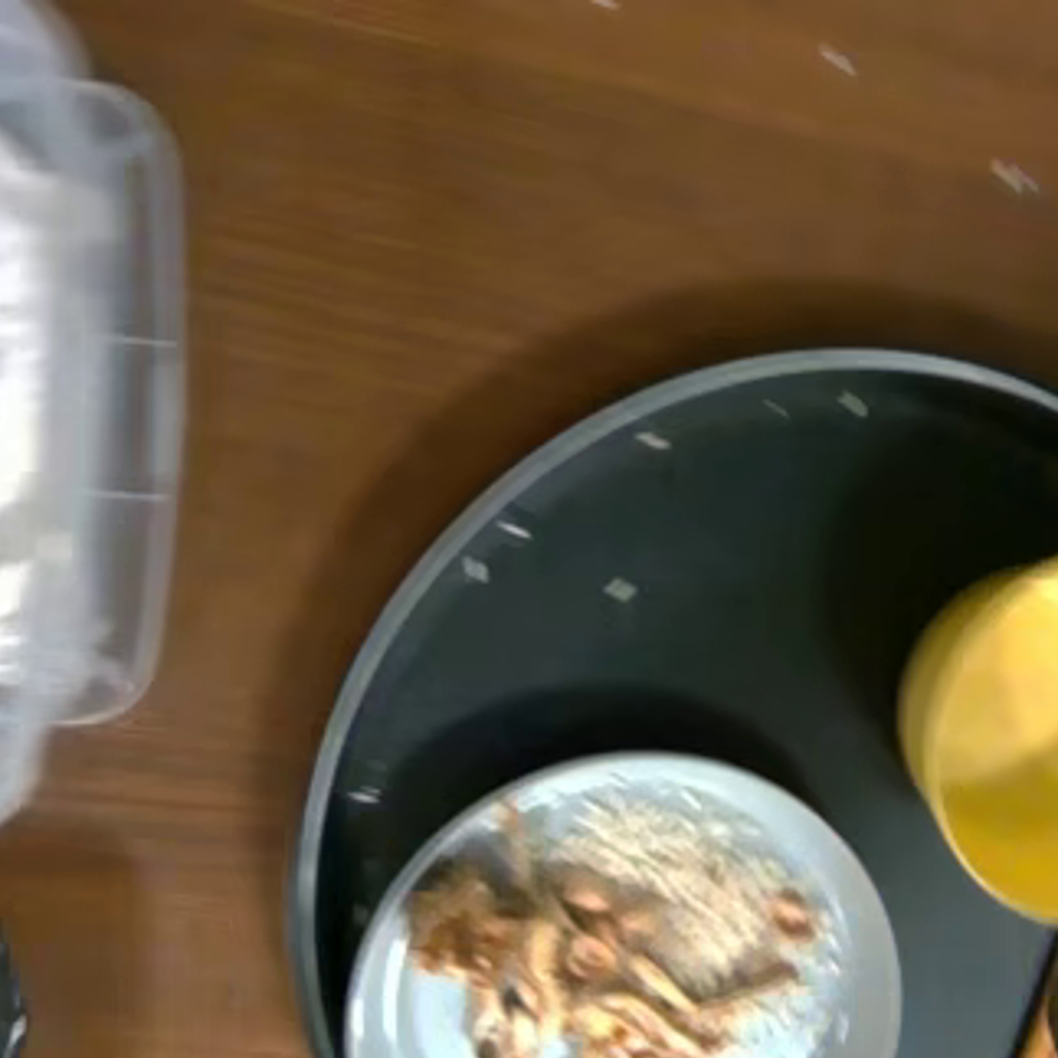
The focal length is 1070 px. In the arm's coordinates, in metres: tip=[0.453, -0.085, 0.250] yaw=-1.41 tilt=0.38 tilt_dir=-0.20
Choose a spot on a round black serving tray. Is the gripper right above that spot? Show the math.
Round black serving tray: at (679, 594)
Spot straight below the gripper: (434, 615)
Gap right in the image ~ 0.082 m
Gap up in the image ~ 0.006 m
Image right, in the arm's axes = (cos(yaw), sin(yaw)) = (cos(-1.41), sin(-1.41)) = (0.160, -0.987)
Image up, in the arm's axes = (-sin(yaw), cos(yaw)) = (0.987, 0.160)
Move = gap right * image right + gap up * image up = 0.082 * (0.160, -0.987) + 0.006 * (0.987, 0.160) = (0.019, -0.080) m
Target = tip + move = (0.453, -0.085) + (0.019, -0.080) = (0.472, -0.165) m
Length of the move = sqrt(0.019**2 + (-0.080)**2) = 0.082 m
Lined up (within 0.02 m)? 0.082 >= 0.02, so no
